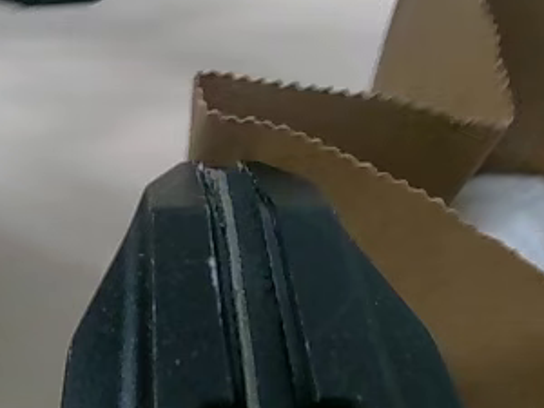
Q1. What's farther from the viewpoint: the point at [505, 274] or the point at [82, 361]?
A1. the point at [505, 274]

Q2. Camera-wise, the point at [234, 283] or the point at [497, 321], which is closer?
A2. the point at [234, 283]

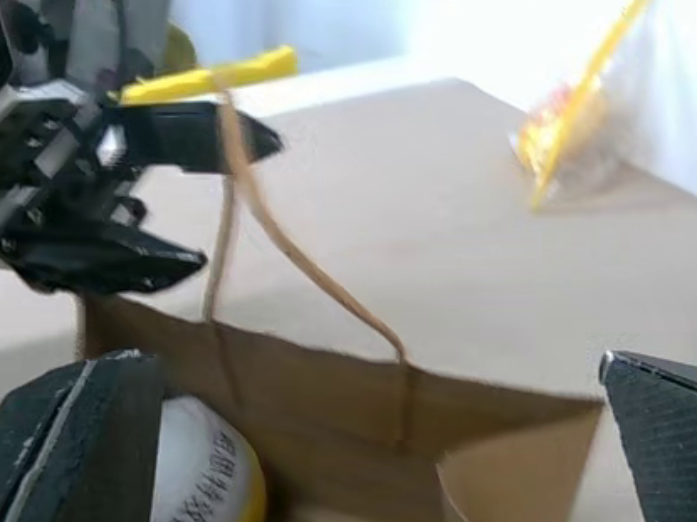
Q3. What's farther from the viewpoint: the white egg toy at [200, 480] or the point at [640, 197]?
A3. the point at [640, 197]

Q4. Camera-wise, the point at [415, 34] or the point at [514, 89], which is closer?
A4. the point at [514, 89]

